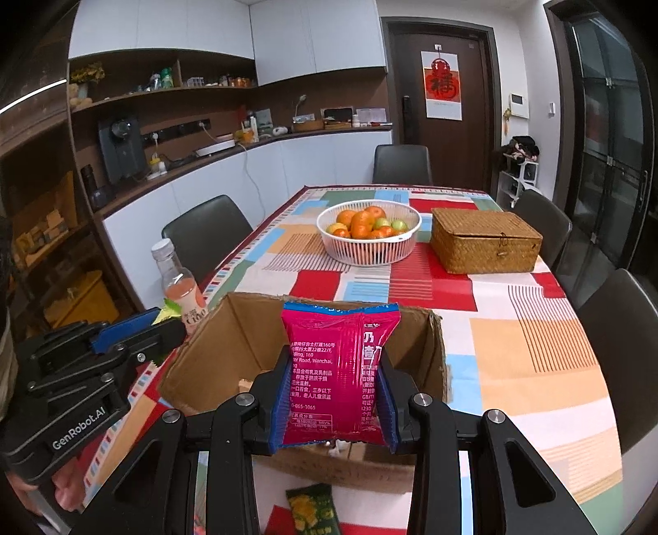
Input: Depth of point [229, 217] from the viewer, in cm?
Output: Roughly 96.3 centimeters
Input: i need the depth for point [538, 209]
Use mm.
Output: Roughly 612 millimeters
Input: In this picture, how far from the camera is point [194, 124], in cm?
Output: Roughly 143.5 centimeters
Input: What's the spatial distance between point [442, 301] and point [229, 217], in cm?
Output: Roughly 85.2 centimeters
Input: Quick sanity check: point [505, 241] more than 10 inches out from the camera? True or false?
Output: True
